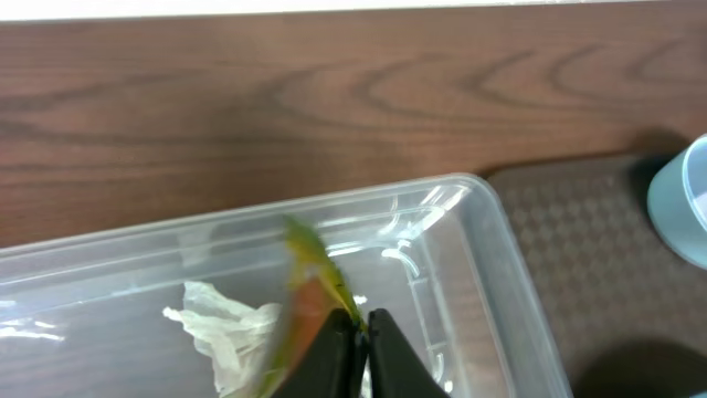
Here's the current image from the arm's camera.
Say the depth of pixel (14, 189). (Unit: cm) 24.9 cm
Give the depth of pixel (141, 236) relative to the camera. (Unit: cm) 23.8 cm
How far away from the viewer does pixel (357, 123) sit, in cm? 31.1 cm
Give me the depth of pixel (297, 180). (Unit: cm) 28.5 cm
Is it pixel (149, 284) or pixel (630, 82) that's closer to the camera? pixel (149, 284)
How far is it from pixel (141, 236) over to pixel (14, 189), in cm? 10.2 cm
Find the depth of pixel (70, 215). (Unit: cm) 25.0 cm
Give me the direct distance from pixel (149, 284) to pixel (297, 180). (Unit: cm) 12.5 cm
